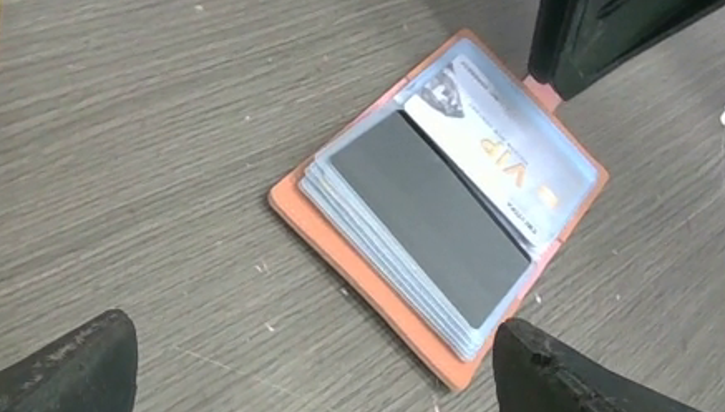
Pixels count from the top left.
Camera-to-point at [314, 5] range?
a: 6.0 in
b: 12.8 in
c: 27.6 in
b
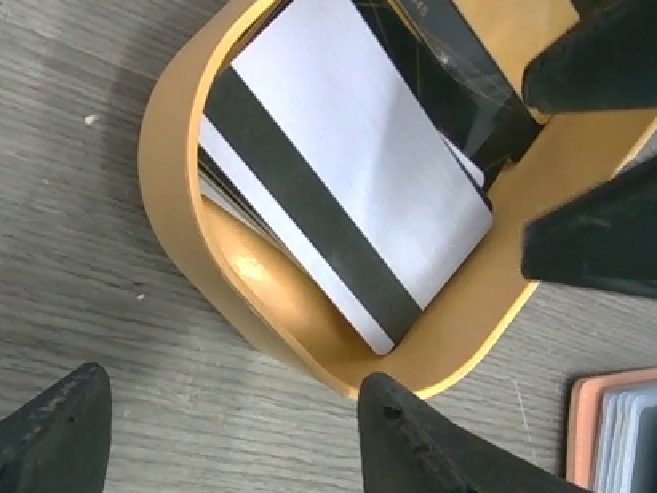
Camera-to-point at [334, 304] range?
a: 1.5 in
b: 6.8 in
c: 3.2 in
b
